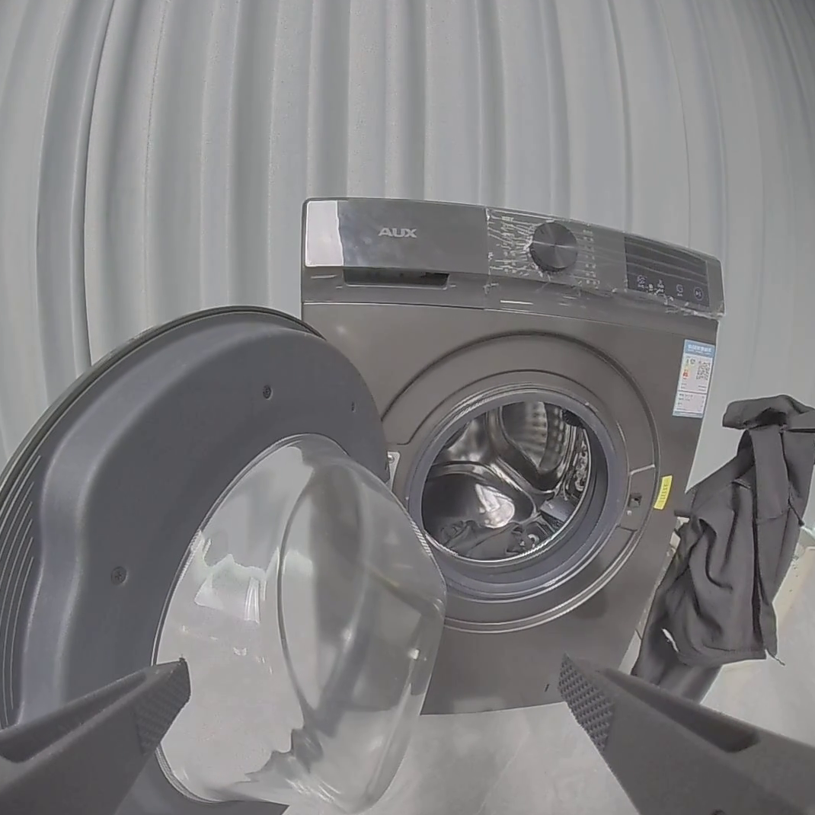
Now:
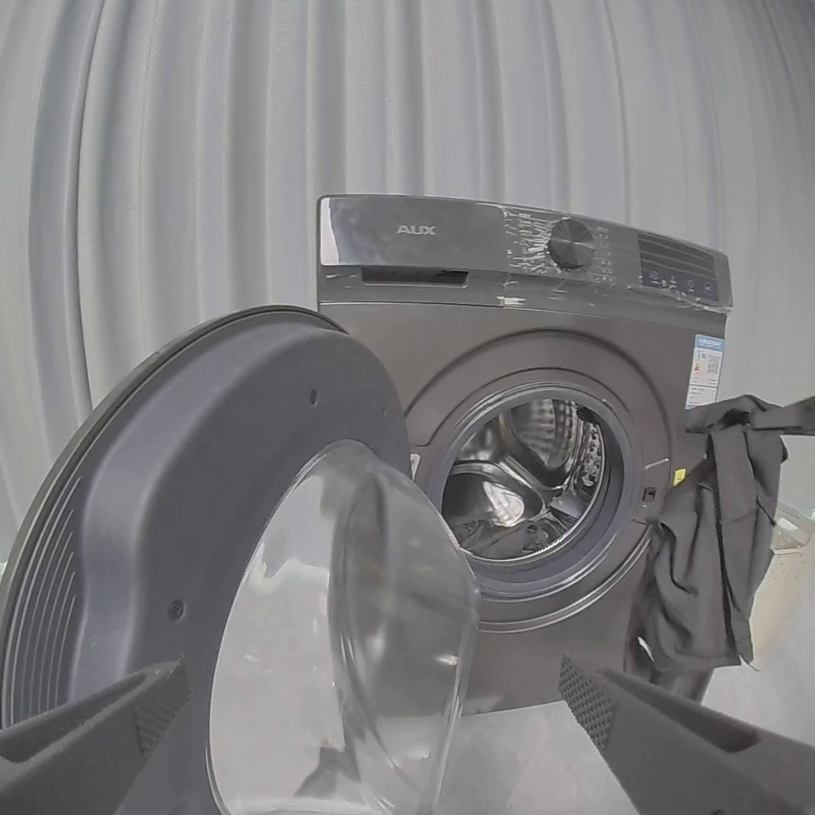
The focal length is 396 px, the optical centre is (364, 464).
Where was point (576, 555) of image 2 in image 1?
[561, 558]
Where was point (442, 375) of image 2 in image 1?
[423, 374]
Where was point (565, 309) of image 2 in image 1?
[547, 312]
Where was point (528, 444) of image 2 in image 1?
[520, 447]
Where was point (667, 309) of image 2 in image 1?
[654, 314]
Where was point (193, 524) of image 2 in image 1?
[137, 500]
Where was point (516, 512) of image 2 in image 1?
[507, 514]
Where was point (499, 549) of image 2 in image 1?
[483, 550]
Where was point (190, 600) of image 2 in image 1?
[132, 568]
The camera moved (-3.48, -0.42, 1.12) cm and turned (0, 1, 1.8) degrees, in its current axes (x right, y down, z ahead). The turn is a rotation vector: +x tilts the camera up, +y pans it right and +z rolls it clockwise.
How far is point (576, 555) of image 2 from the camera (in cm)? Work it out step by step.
Same point in image 1: (561, 558)
Lens distortion: too large to triangulate
Depth ≈ 58.4 cm
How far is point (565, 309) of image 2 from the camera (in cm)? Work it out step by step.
Same point in image 1: (547, 312)
Lens distortion: too large to triangulate
Depth ≈ 43.7 cm
